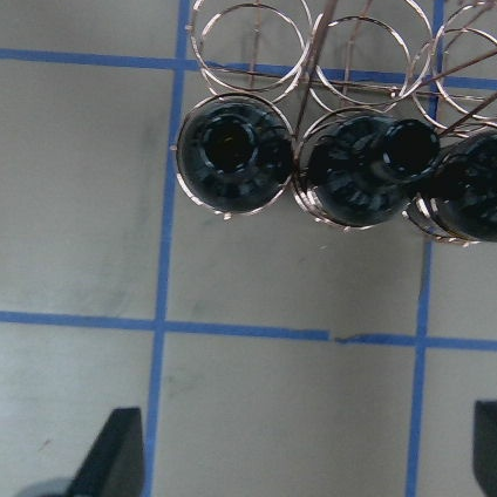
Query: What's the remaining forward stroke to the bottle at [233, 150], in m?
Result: 0.09 m
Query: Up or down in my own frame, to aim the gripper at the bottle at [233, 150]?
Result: Up
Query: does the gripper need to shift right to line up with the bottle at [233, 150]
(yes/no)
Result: No
